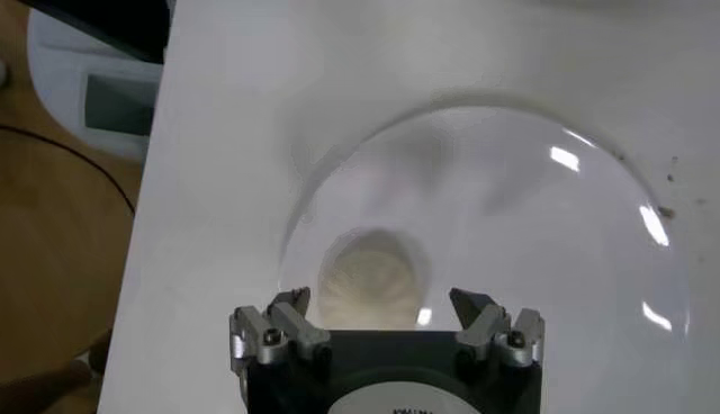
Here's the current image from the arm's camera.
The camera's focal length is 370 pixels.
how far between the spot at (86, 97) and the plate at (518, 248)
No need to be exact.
994 mm
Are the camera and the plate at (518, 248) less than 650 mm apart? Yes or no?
yes
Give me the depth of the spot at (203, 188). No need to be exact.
Its depth is about 315 mm.
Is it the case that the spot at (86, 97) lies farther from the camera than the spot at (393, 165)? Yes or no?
yes
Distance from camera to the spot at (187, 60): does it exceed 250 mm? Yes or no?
yes
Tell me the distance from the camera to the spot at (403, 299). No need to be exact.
I'd estimate 301 mm.
